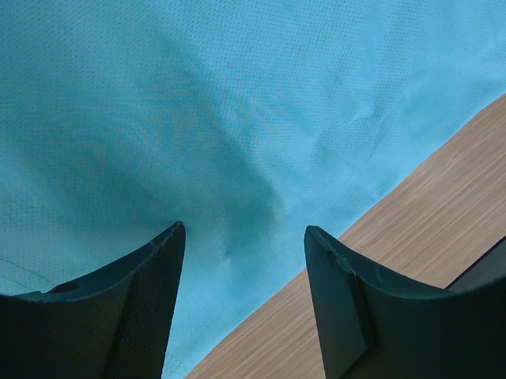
depth of the teal cloth at pixel (251, 121) (inches) = 5.7
the teal cloth at pixel (251, 121) left/right from fingers (inches; count right as positive) = 0.1
